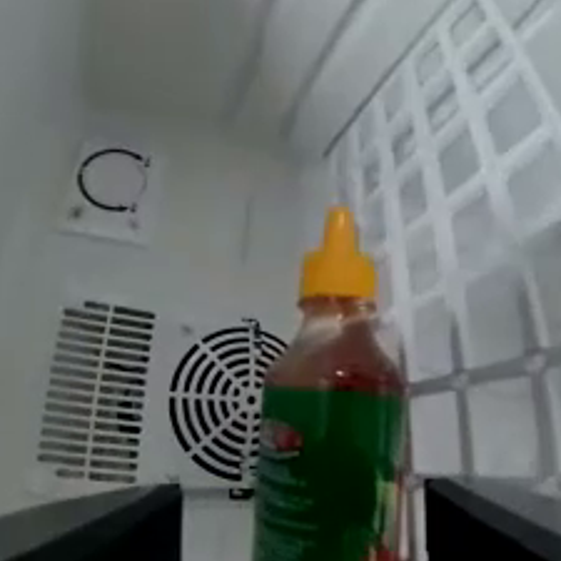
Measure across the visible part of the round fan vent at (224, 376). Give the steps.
Real span ≈ 7.2 cm
Opposite edges: (199, 468), (238, 326)
Span in pixels = √((238 - 199)² + (468 - 326)²) = 147 px
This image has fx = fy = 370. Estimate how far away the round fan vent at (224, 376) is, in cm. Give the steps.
Distance = focal length × real span / span in pixels = 370 × 7.2 / 147 = 18.1 cm
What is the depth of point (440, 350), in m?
0.127
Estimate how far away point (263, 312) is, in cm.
20.2
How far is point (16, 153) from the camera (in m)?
0.152
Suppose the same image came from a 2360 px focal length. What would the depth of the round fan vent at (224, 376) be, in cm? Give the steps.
Distance = focal length × real span / span in pixels = 2360 × 7.2 / 147 = 115.6 cm
